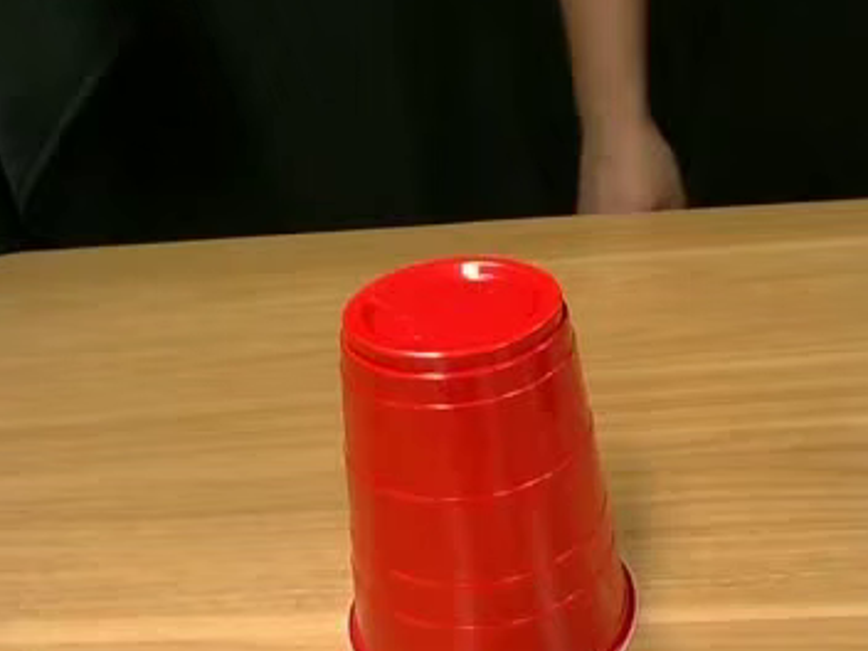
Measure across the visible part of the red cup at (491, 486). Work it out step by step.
Real size ≈ 7.2 cm
Edge pixels: (351, 492), (602, 483)
Apparent size = sqrt((602 - 351)^2 + (492 - 483)^2) = 251 px
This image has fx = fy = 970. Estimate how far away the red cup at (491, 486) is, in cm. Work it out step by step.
Depth = focal length * real size / apparent size = 970 * 7.2 / 251 = 27.8 cm
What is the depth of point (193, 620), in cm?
32.8
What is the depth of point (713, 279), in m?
0.519
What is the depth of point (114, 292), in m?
0.574
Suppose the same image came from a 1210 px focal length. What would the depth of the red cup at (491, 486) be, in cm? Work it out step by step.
Depth = focal length * real size / apparent size = 1210 * 7.2 / 251 = 34.7 cm
